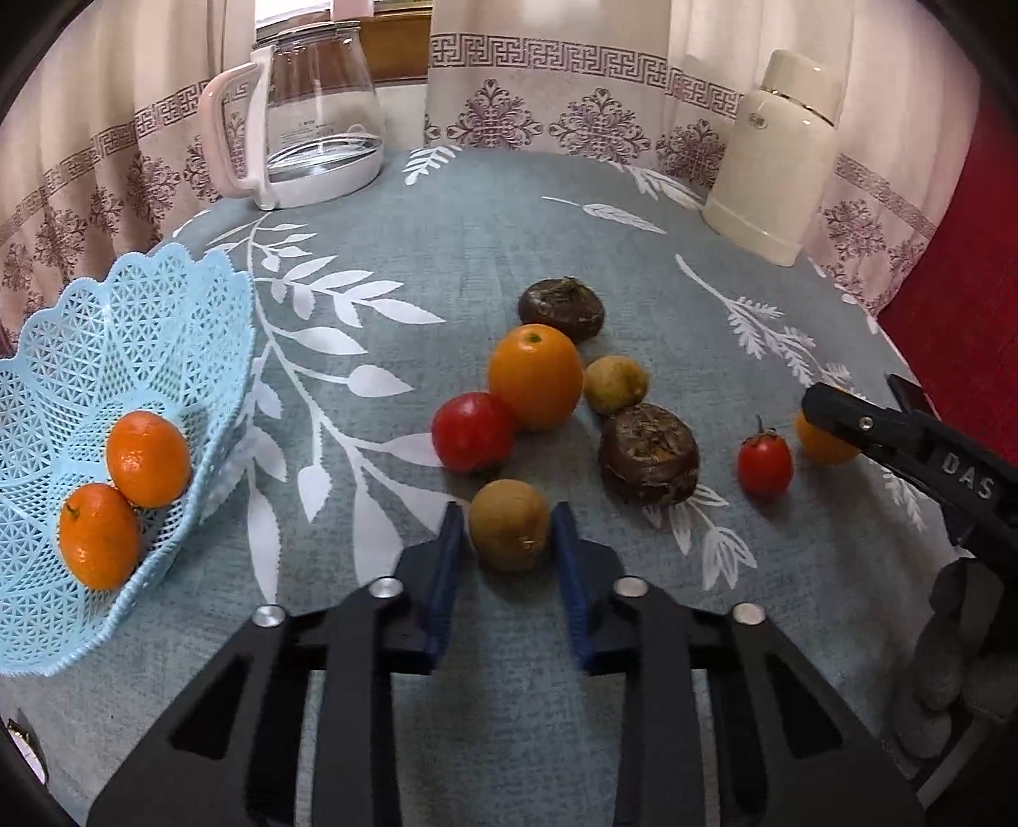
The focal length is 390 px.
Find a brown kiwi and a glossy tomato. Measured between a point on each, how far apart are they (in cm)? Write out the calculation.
Brown kiwi: pixel (509, 525), depth ≈ 10.9 cm
Glossy tomato: pixel (471, 431), depth ≈ 12.7 cm
Difference in the image plane ≈ 2.9 cm
Depth difference = 12.7 - 10.9 = 1.8 cm
Straight-line distance = sqrt(difference in the image plane^2 + depth difference^2) = sqrt(2.9^2 + 1.8^2) = 3.4 cm
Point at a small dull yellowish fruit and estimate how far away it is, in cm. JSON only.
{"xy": [616, 383], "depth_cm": 15.1}
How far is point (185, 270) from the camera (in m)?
0.138
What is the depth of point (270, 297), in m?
0.195
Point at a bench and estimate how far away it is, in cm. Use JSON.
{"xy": [484, 210], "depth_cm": 27.9}
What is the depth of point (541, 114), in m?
0.426
